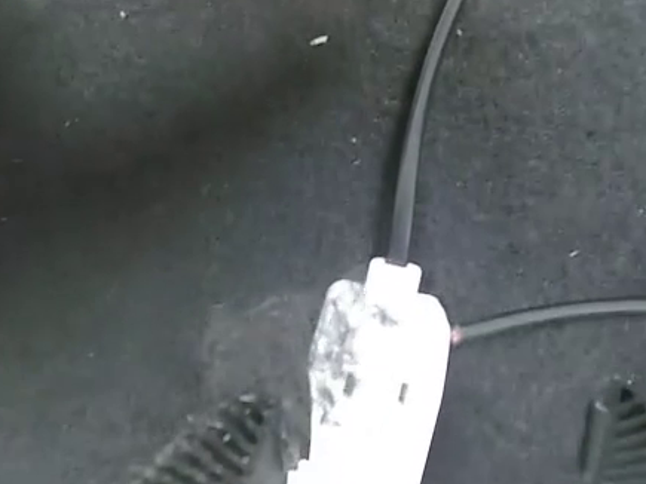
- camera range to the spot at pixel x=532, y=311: 159 mm
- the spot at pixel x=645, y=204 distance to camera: 146 mm
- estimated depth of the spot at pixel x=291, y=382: 170 mm
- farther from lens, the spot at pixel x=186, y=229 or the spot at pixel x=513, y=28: The spot at pixel x=186, y=229
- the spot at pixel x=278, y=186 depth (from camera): 148 mm
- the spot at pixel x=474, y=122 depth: 140 mm
